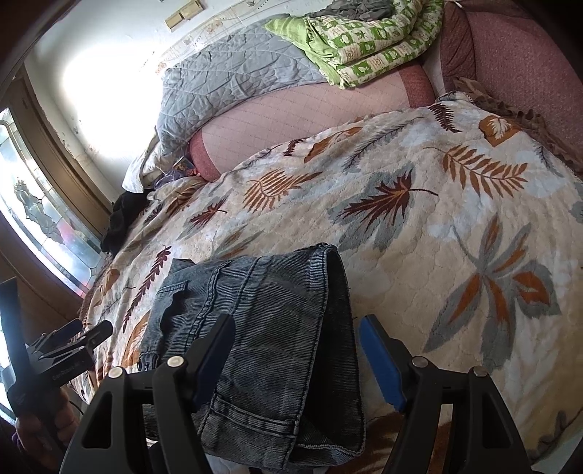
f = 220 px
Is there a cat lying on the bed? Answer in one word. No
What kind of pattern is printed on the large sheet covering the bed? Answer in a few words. Brown and grey leaves
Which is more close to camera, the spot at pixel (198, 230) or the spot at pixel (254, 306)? the spot at pixel (254, 306)
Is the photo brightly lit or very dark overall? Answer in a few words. Brightly lit
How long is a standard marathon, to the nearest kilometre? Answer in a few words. 42 kilometres
